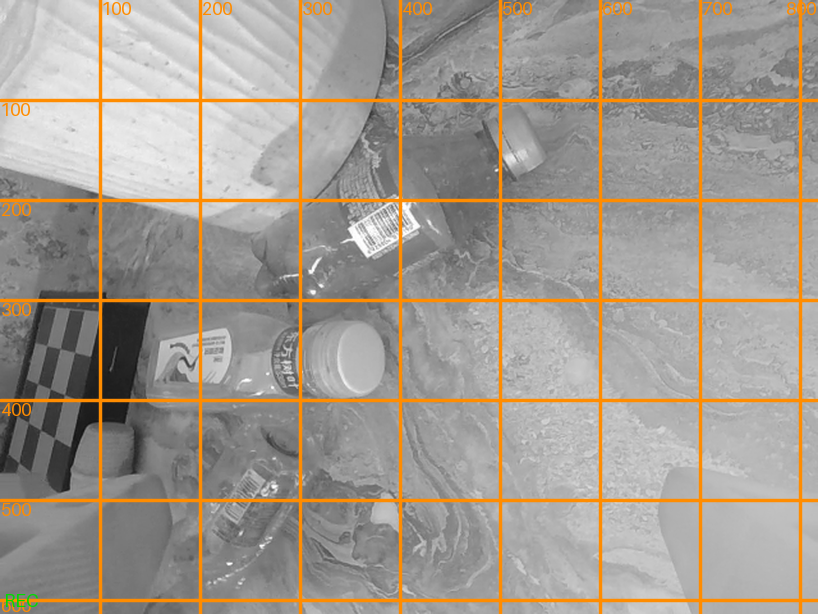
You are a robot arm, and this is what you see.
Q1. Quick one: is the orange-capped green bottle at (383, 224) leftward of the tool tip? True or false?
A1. True.

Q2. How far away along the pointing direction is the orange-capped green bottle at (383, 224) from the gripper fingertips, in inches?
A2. Approximately 6 in.

